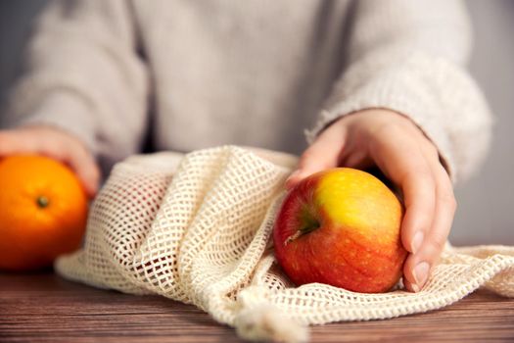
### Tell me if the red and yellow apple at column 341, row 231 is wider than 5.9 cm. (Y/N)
Y.

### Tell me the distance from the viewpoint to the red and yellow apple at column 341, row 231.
507 mm.

